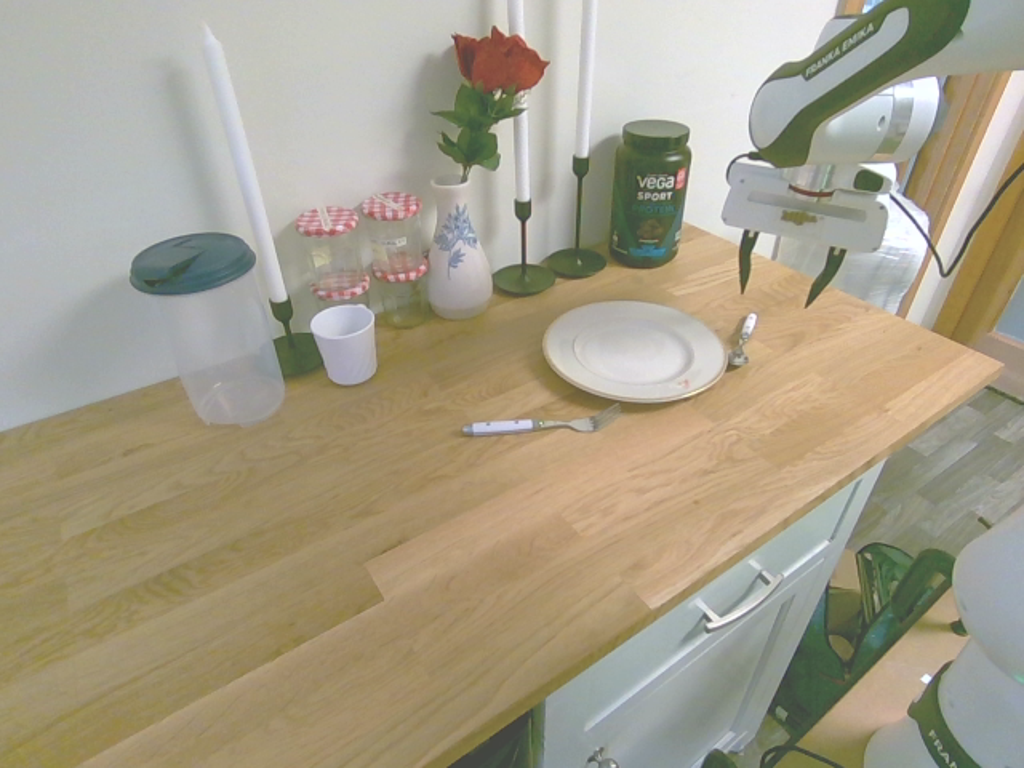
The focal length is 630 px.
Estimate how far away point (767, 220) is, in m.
0.804
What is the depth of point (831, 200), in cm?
75.8
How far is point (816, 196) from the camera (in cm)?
75.1
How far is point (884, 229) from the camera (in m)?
0.747
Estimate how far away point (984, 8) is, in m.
0.421
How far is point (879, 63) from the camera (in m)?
0.485
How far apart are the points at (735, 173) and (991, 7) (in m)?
0.383
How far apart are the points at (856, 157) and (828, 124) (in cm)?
6.9
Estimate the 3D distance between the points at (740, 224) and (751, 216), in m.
0.018
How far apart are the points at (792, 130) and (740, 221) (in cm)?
23.3
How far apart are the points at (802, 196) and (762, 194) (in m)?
0.050
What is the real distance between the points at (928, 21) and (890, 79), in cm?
5.3
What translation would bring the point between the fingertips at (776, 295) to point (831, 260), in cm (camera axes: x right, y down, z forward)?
4.0, -3.5, -7.1
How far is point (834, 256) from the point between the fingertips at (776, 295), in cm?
9.4
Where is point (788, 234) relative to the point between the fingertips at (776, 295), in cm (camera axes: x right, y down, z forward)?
-1.6, -6.8, -7.2
